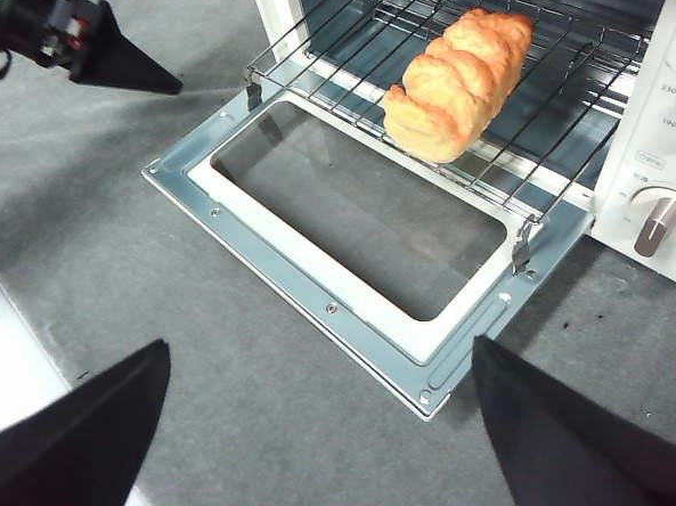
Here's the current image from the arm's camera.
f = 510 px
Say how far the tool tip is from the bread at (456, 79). Straight-line range from the fingertips to the bread at (456, 79): 239 mm.
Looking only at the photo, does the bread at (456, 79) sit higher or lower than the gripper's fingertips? In the photo, the bread at (456, 79) appears higher than the gripper's fingertips.
